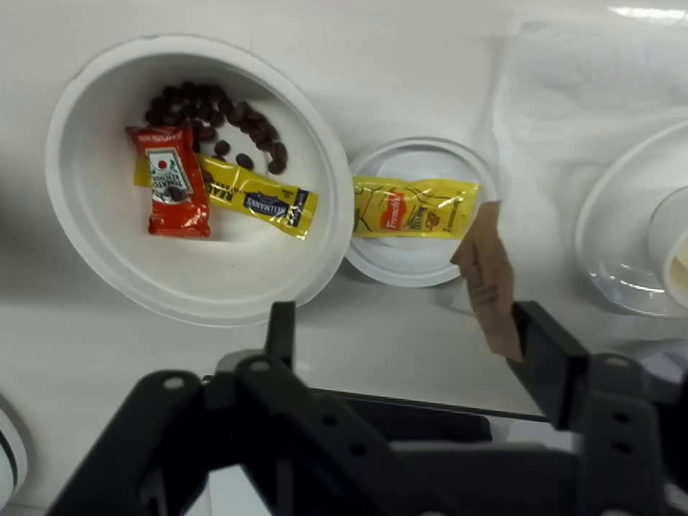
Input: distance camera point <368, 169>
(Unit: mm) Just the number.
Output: 280
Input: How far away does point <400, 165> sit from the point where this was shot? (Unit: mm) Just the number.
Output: 280
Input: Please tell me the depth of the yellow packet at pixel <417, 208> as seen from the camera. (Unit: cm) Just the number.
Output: 28.5
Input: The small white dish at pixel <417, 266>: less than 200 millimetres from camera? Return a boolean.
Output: False
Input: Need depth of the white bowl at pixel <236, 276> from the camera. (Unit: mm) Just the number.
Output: 295
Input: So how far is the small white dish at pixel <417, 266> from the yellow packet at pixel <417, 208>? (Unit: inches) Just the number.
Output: 1.5
